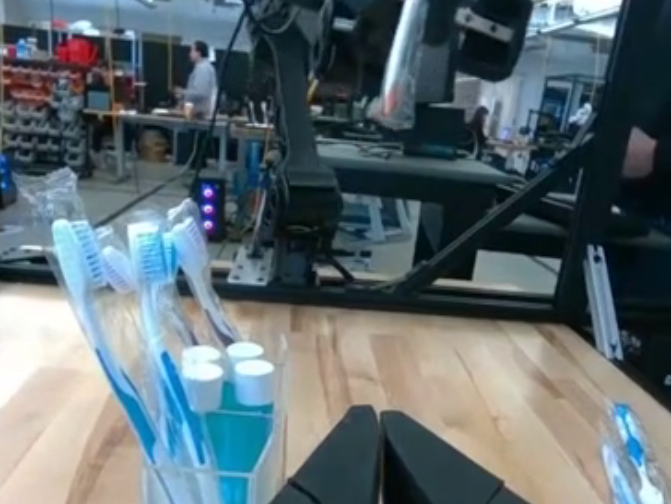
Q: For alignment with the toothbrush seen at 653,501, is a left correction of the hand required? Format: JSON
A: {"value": false}
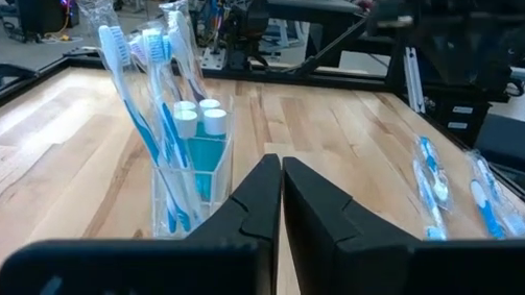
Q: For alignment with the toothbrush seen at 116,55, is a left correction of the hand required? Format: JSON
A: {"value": true}
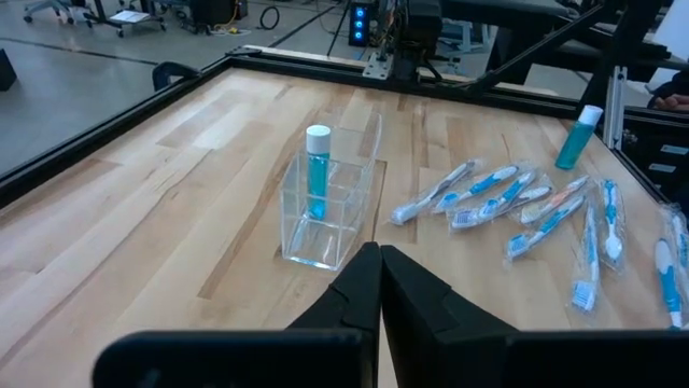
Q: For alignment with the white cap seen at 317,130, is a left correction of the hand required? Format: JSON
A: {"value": true}
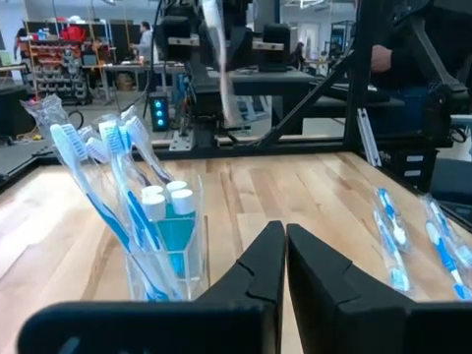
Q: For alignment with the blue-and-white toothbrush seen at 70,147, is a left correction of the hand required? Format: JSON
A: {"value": true}
